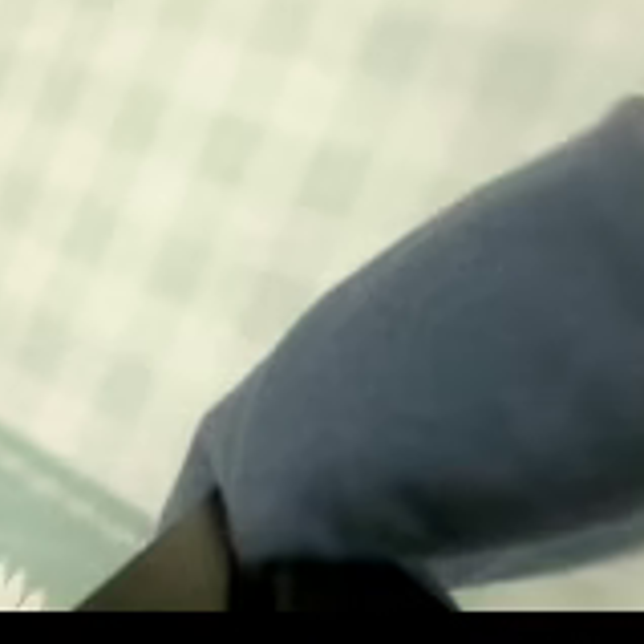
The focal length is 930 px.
In this image, the depth of the spot at <249, 62> is roughly 547 mm.
As far as I can tell, the spot at <232, 208> is 542 mm from the camera.
The real-world distance between the spot at <228, 99> and the spot at <176, 435> is approximately 203 mm.
Straight-line distance, the spot at <269, 135> to the spot at <516, 50>: 145 mm.
